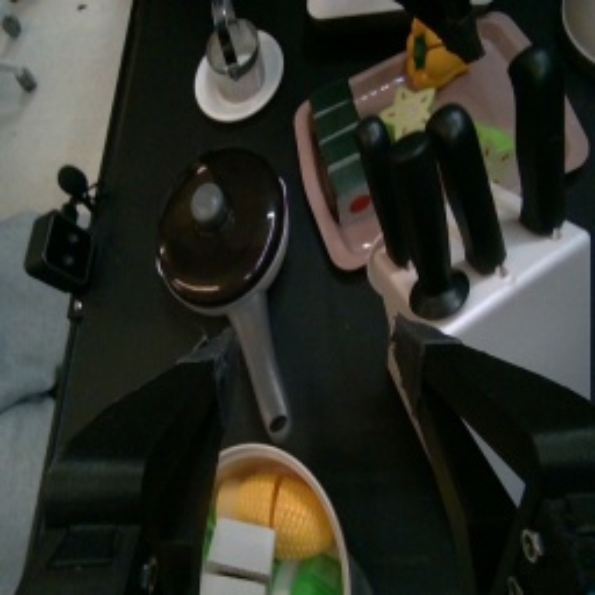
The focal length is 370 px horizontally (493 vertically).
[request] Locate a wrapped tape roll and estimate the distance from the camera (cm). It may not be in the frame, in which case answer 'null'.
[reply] null
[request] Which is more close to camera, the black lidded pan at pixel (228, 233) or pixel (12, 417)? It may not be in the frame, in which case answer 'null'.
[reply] black lidded pan at pixel (228, 233)
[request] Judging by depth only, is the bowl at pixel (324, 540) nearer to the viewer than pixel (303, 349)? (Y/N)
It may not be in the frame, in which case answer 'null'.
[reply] Y
